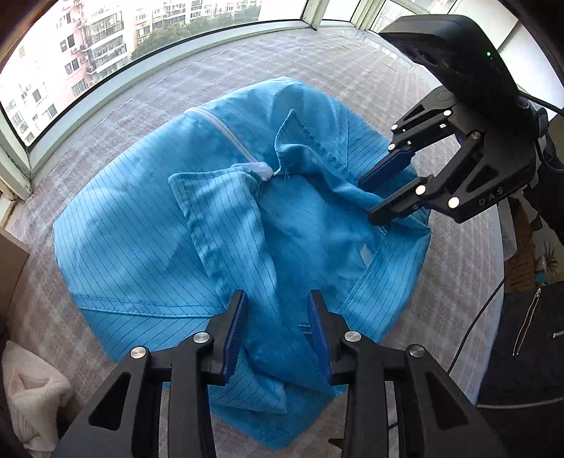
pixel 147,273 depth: 4 inches
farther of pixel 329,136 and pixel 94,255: pixel 329,136
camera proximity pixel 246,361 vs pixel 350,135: pixel 246,361
